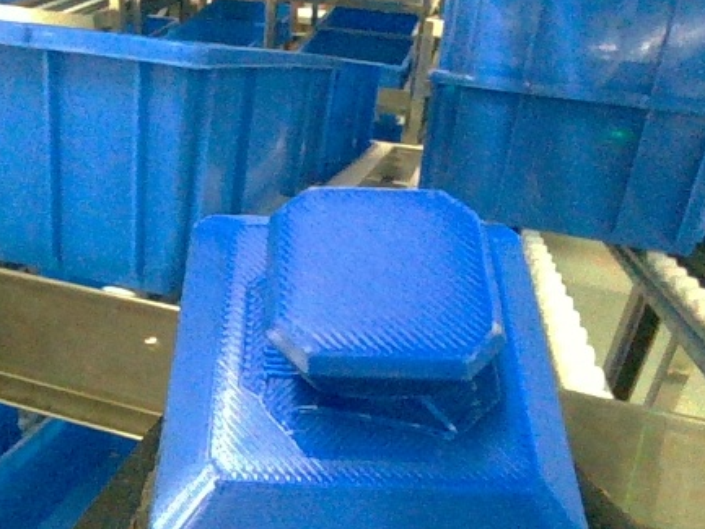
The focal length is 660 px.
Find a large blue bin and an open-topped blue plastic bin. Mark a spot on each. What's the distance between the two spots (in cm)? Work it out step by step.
Large blue bin: pixel (64, 152), depth: about 44.4 cm
Open-topped blue plastic bin: pixel (375, 412), depth: about 6.7 cm
Difference across the image: about 19.1 cm
Depth difference = 44.4 - 6.7 = 37.7 cm
Straight-line distance = sqrt(difference across the image^2 + depth difference^2) = sqrt(19.1^2 + 37.7^2) = 42.3 cm
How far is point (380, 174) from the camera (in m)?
0.980
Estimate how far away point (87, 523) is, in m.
0.074
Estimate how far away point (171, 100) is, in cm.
41.2
